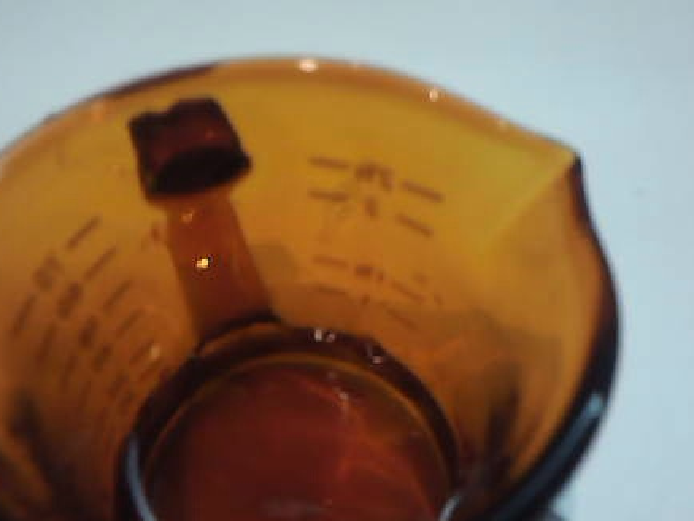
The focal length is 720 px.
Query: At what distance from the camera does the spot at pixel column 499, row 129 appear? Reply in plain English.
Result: Around 0.159 meters.
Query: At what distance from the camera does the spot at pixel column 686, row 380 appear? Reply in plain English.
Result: Around 0.123 meters.
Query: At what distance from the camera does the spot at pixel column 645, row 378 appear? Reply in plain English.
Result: Around 0.123 meters.
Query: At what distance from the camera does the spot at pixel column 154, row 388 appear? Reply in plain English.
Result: Around 0.121 meters.
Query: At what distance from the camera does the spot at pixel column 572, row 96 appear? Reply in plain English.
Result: Around 0.169 meters.
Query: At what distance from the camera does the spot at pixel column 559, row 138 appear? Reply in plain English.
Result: Around 0.160 meters.
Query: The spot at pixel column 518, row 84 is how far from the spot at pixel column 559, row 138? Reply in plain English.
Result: I'd say 0.020 meters.
